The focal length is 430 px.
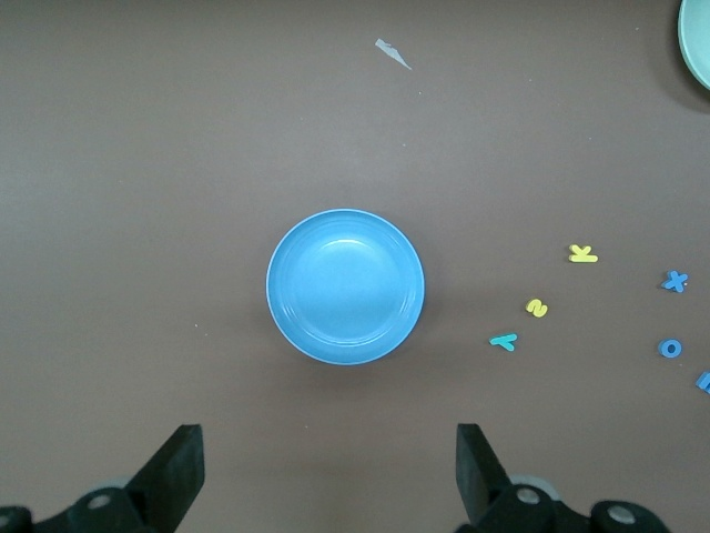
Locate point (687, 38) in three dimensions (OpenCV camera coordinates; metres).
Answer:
(0.390, -0.276, 0.507)

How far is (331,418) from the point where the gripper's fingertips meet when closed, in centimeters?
44.5

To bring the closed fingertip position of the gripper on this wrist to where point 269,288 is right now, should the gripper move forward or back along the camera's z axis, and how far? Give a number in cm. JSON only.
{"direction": "forward", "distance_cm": 37.5}

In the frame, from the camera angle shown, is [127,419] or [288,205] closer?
[288,205]

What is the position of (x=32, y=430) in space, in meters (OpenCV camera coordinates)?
(-0.458, 0.223, 0.600)

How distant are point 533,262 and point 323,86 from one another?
1.138ft

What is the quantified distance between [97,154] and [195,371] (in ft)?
1.018

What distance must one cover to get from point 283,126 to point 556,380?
0.487 m

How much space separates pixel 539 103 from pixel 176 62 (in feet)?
1.489

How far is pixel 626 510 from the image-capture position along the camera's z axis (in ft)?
0.312

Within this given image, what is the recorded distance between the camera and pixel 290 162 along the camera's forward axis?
1.786 feet

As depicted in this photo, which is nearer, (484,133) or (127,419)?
(484,133)

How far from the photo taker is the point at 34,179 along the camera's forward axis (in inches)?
21.86

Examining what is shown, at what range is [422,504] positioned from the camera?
0.599 metres

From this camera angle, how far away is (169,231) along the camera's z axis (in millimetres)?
559

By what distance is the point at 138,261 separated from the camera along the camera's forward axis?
1.856 feet

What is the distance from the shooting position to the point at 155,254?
56.4cm

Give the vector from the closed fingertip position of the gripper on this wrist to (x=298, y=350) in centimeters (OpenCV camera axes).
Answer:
(-6.9, 4.3, 41.1)

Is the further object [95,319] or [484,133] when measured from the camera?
[95,319]

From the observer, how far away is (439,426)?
584mm

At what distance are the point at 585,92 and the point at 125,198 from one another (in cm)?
59.6

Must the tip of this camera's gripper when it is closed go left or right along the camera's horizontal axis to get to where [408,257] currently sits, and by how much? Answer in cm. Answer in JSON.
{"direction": "right", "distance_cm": 7.3}

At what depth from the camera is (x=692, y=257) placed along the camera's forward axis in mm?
547

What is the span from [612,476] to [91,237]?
776 mm

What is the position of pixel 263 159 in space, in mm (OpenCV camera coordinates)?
(-120, -142, 545)
